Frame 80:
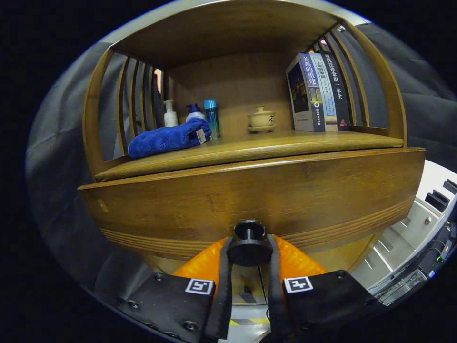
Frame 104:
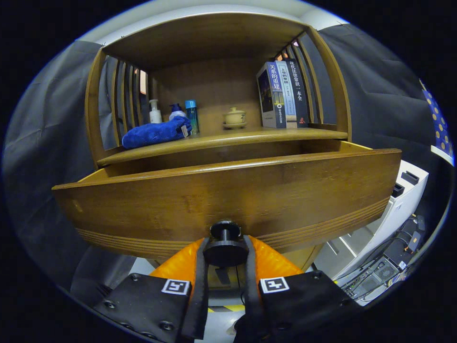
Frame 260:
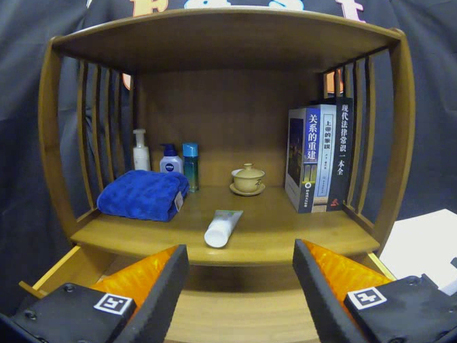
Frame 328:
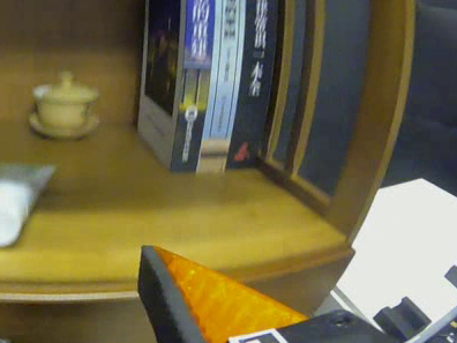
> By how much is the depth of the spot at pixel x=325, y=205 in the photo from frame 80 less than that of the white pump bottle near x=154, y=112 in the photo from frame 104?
38.9 centimetres.
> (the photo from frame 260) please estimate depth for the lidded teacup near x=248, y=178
62.1 centimetres.
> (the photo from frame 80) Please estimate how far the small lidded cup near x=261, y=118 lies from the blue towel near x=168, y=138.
27.0 centimetres.
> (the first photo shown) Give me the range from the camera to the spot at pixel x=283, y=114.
50.4 centimetres.
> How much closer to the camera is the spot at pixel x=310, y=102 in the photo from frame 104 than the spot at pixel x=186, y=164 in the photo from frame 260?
26.4 centimetres.
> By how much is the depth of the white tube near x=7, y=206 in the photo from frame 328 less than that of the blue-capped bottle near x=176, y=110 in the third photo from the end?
30.4 centimetres.
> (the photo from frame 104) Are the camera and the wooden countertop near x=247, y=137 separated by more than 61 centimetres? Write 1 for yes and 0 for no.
0
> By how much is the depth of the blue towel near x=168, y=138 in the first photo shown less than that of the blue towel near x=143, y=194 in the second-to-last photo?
20.8 centimetres.
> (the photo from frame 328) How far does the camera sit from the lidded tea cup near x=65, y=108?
44.0 centimetres.
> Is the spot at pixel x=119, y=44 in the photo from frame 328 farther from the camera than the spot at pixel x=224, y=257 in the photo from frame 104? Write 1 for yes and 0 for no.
1
